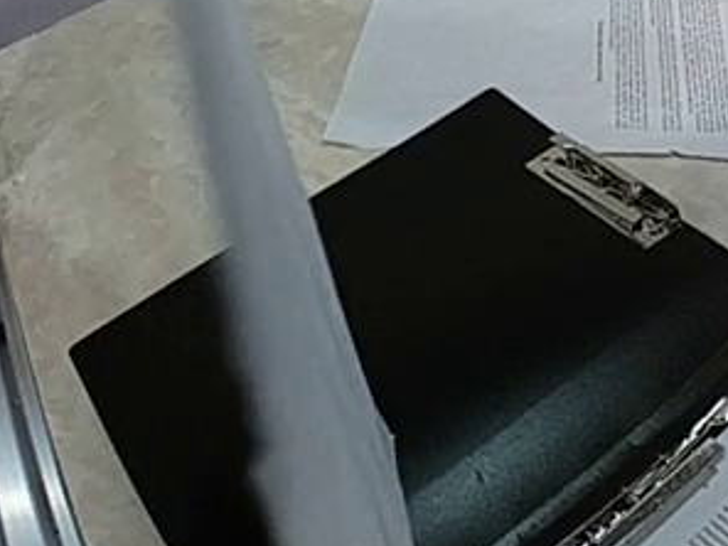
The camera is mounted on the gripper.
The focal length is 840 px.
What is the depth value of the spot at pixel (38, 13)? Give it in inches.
Looks like 29.9 in.

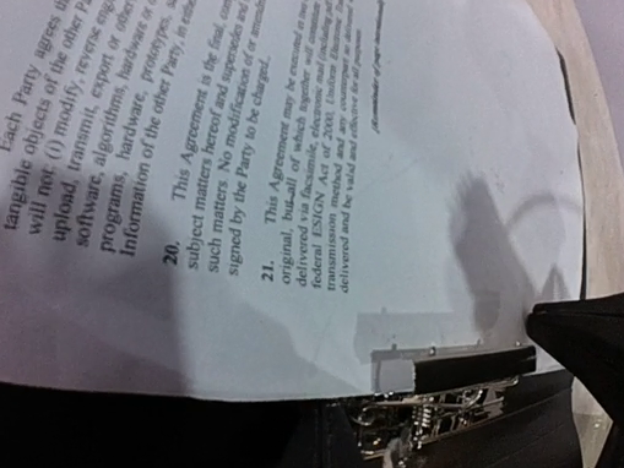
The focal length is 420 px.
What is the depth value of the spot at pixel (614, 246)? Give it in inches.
Looks like 12.2 in.

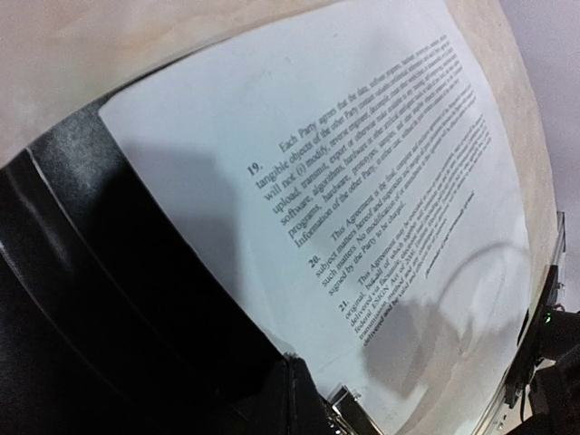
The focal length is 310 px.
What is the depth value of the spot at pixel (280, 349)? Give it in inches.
Looks like 3.8 in.

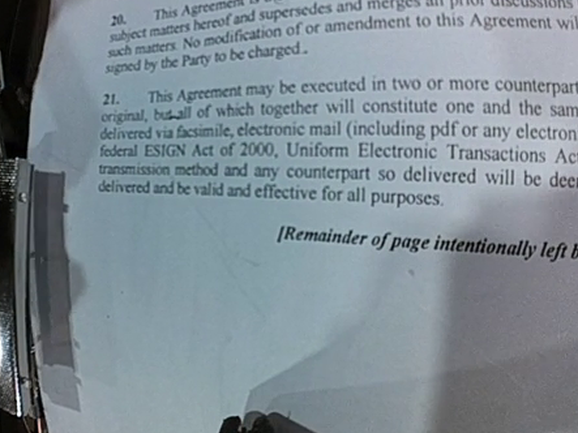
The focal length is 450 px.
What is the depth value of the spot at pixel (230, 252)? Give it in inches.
Looks like 3.8 in.

